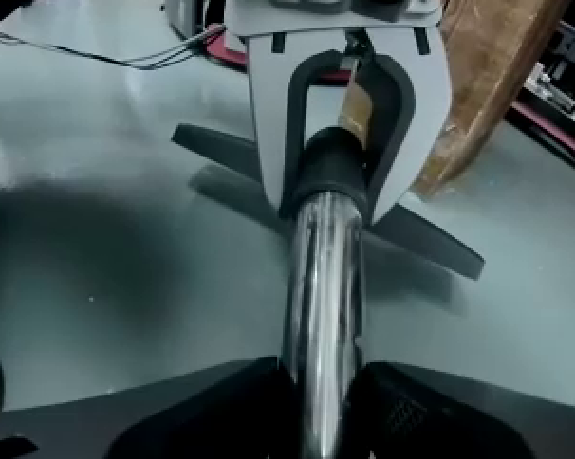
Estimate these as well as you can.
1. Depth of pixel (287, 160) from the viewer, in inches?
Approx. 5.8 in
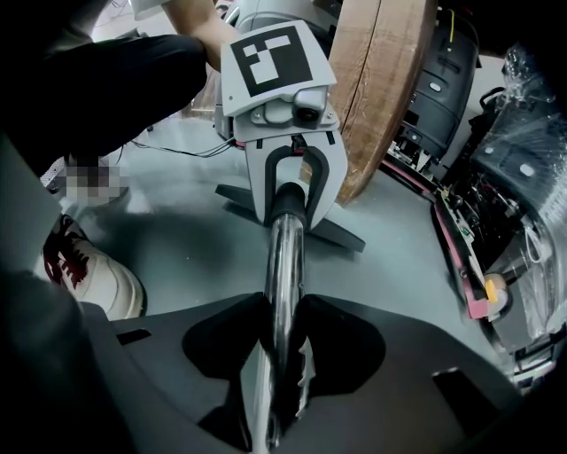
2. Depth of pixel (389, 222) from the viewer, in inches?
Approx. 12.2 in
